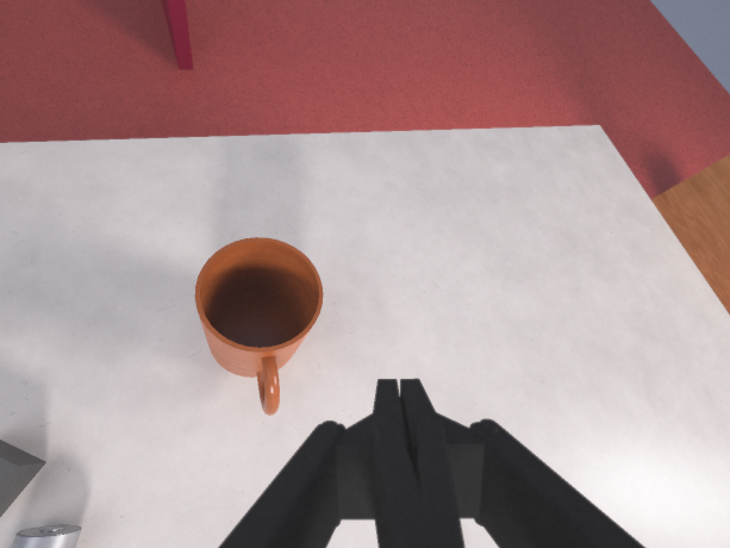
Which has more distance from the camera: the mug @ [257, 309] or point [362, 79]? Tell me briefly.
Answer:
Point [362, 79] is further.
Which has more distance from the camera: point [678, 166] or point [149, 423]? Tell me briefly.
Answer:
Point [678, 166] is further.
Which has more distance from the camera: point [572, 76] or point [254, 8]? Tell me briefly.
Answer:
Point [572, 76] is further.
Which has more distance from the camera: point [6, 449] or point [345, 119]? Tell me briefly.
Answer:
Point [345, 119] is further.
